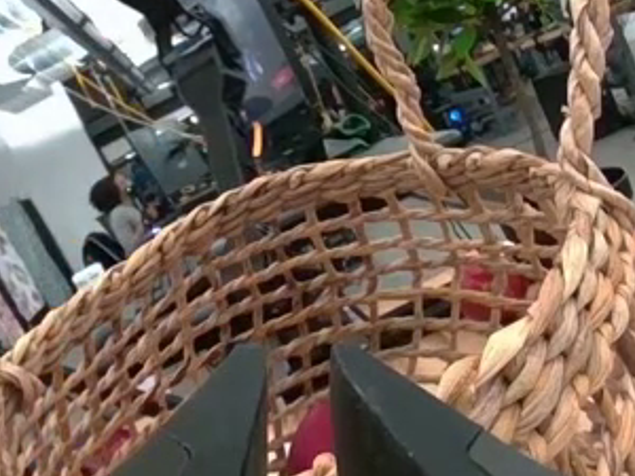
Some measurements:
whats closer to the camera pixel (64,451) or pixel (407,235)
pixel (64,451)

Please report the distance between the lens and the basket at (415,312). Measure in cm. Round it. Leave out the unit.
40

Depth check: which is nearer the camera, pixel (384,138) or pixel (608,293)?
pixel (608,293)

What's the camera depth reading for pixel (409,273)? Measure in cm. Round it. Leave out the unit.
42

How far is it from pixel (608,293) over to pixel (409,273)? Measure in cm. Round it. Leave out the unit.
21

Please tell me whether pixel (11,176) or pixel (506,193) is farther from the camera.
pixel (11,176)

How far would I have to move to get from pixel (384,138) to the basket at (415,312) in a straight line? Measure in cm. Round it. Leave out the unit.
115

